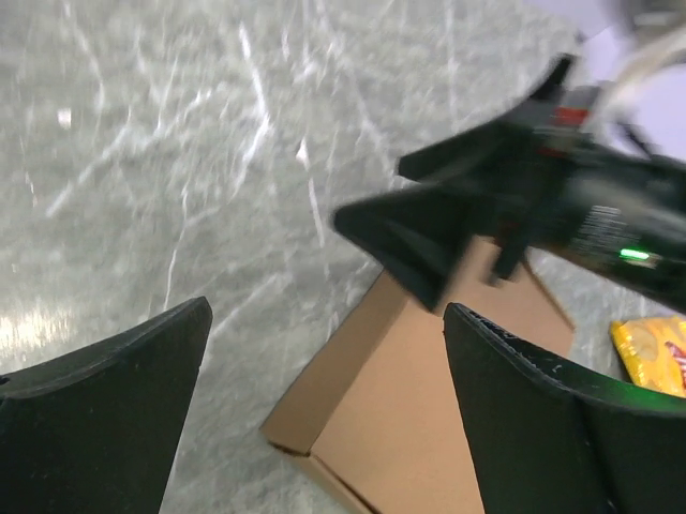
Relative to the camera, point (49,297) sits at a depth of 9.9 inches.
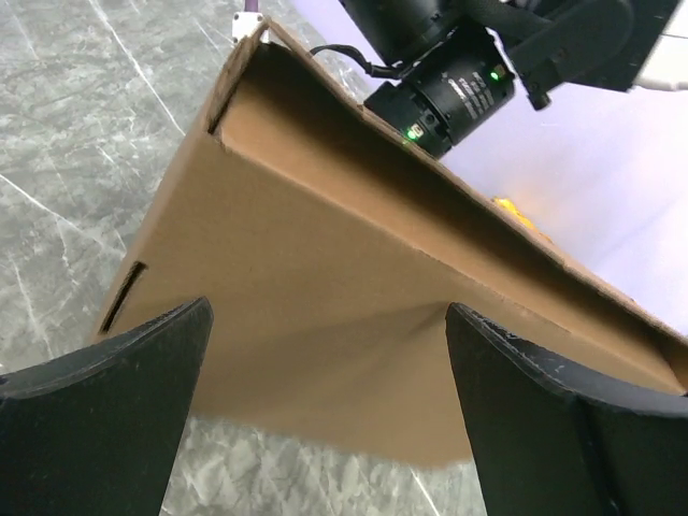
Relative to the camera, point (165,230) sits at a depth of 4.9 inches.
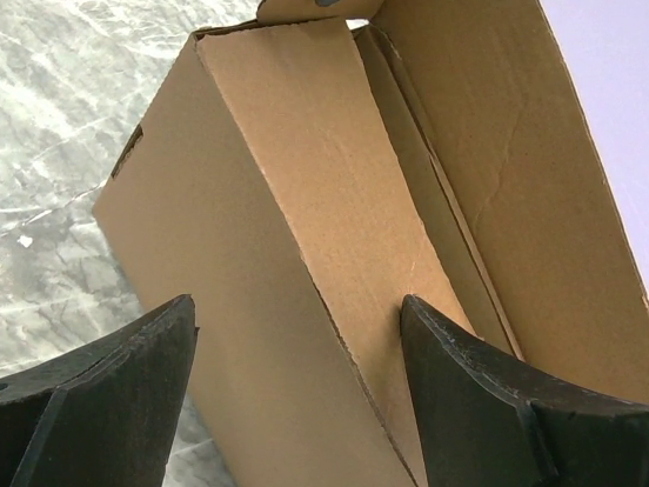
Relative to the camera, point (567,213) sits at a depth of 5.7 inches.
